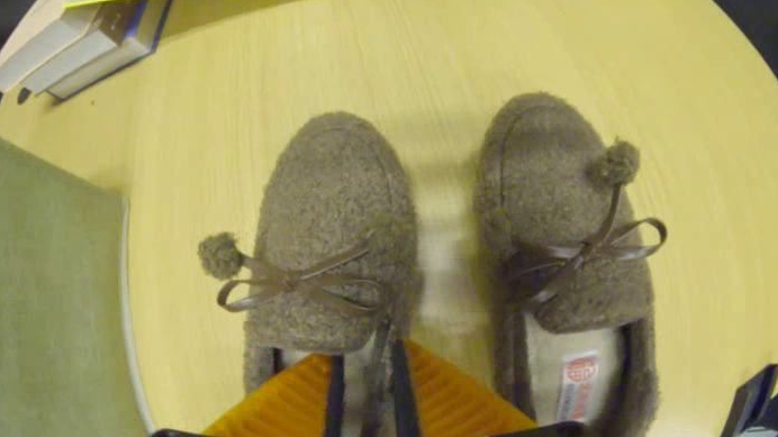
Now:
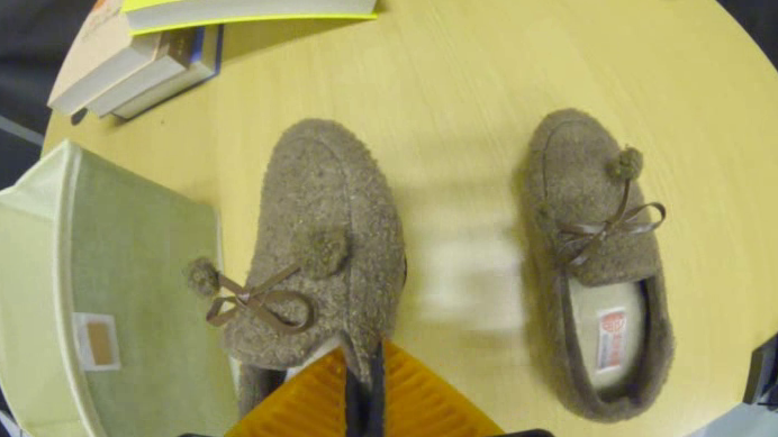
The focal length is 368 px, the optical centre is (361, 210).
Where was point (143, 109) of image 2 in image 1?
[78, 88]
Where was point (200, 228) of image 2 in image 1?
[101, 218]
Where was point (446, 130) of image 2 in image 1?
[386, 116]
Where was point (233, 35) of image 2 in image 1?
[177, 12]
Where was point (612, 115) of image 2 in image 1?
[593, 109]
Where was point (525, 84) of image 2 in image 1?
[489, 68]
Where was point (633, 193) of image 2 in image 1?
[622, 205]
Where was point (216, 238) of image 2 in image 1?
[121, 229]
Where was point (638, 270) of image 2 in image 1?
[624, 312]
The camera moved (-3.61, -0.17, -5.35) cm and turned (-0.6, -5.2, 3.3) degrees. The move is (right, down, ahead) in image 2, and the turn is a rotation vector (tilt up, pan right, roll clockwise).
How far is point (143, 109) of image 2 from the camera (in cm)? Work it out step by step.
Same point in image 1: (78, 88)
Lens distortion: too large to triangulate
Estimated depth ≈ 41.5 cm
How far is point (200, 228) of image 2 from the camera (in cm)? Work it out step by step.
Same point in image 1: (101, 218)
Lens distortion: too large to triangulate
Estimated depth ≈ 29.4 cm
